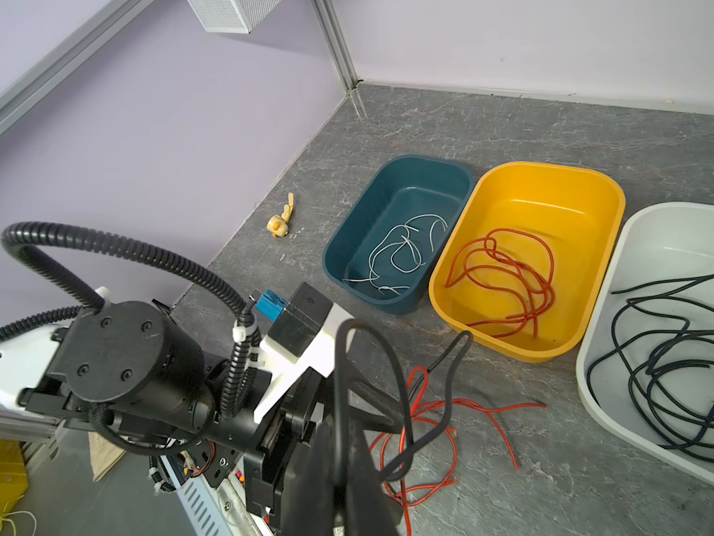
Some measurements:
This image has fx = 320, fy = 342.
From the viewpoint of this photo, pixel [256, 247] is 666 millimetres away.
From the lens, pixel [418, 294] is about 450 millimetres away.
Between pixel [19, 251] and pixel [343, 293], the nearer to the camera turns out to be pixel [19, 251].
